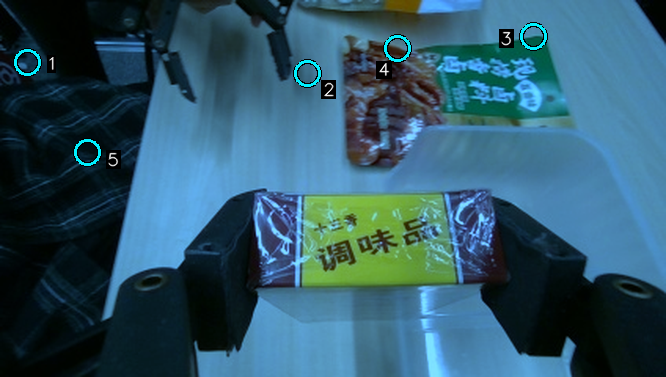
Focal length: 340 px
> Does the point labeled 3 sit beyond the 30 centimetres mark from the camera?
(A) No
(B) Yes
(B) Yes
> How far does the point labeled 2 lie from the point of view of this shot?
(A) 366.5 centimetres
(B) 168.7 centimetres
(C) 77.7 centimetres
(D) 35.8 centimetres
(D) 35.8 centimetres
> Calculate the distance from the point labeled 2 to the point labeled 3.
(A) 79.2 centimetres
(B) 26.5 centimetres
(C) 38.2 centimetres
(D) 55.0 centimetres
(B) 26.5 centimetres
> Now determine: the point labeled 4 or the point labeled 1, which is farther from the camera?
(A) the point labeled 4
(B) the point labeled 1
(B) the point labeled 1
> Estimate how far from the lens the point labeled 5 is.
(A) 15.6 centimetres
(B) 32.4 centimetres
(B) 32.4 centimetres
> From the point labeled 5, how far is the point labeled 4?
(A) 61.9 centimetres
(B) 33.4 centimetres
(B) 33.4 centimetres
